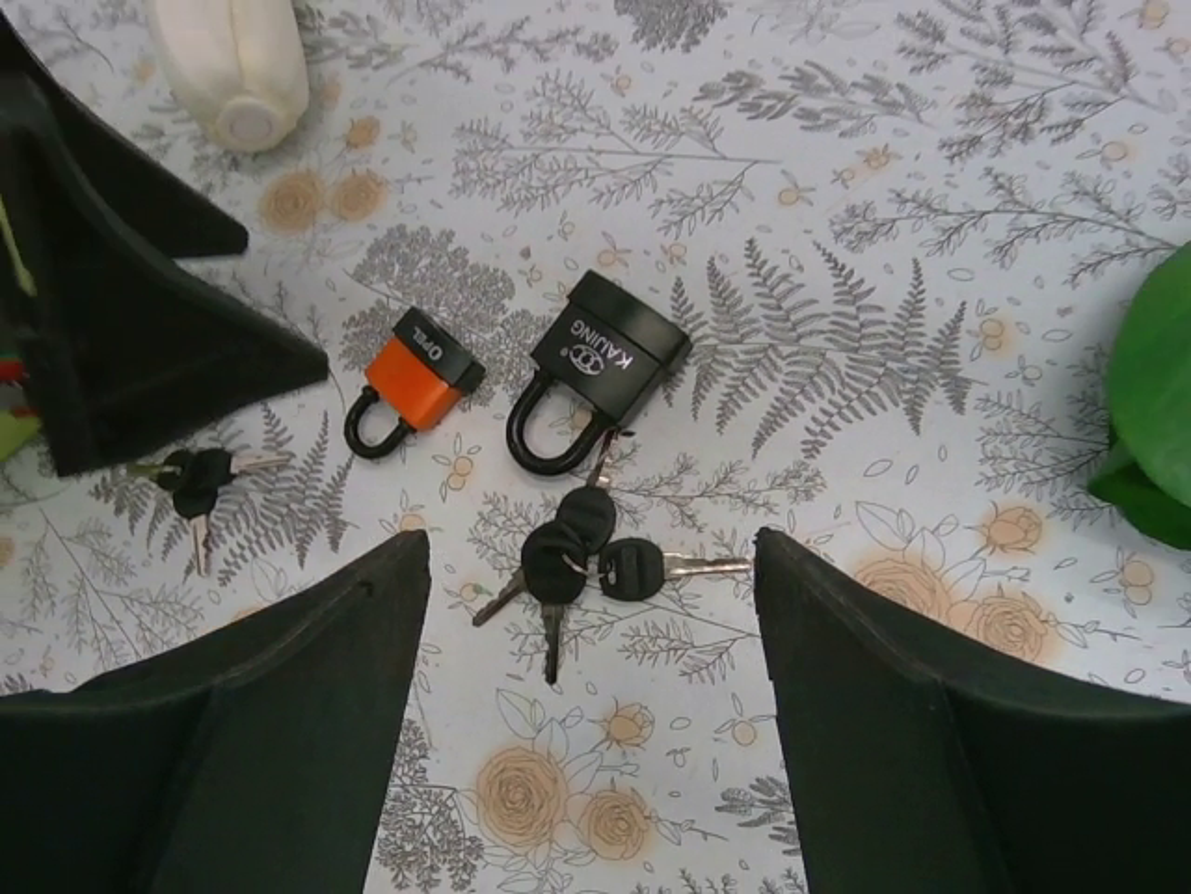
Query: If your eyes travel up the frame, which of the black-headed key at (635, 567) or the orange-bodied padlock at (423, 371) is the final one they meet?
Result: the orange-bodied padlock
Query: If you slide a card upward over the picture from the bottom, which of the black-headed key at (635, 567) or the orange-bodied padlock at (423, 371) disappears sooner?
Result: the black-headed key
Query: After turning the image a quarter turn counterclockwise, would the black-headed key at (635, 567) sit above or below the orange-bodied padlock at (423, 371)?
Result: above
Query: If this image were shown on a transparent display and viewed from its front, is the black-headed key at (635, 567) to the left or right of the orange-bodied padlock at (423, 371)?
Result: right
